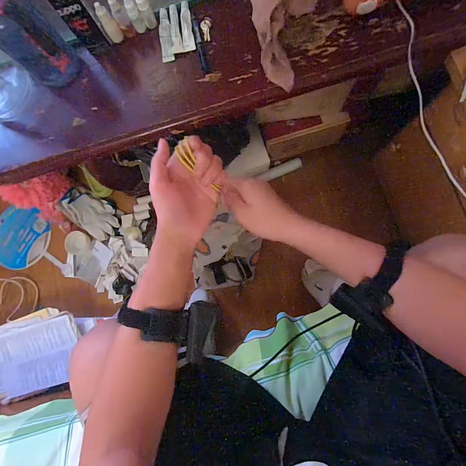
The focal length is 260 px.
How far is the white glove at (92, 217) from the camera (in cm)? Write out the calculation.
Edges: (65, 195), (118, 232)
Real size parallel to the image plane ~ 24.7 cm
Apparent size = sqrt((118 - 65)**2 + (232 - 195)**2) = 65 px
Distance from the camera = focal length * real size / apparent size = 260 * 24.7 / 65 = 98.8 cm
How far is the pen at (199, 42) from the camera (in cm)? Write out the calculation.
Edges: (193, 17), (207, 74)
Real size parallel to the image plane ~ 11.0 cm
Apparent size = sqrt((207 - 193)**2 + (74 - 17)**2) = 59 px
Distance from the camera = focal length * real size / apparent size = 260 * 11.0 / 59 = 48.5 cm
